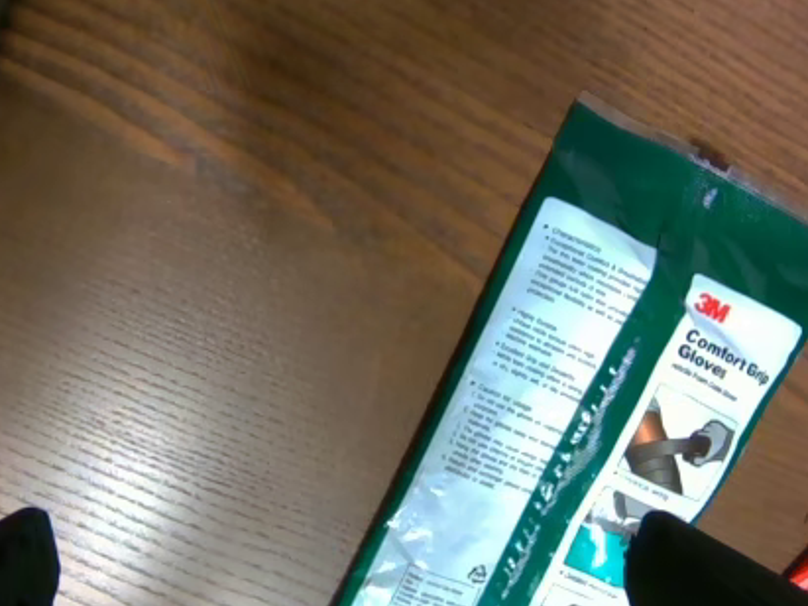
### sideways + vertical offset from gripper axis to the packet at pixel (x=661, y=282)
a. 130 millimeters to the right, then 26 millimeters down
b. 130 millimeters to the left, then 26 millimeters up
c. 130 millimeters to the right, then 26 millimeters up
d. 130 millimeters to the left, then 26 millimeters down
a

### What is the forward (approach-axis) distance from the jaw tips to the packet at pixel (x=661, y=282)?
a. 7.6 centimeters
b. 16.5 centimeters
b

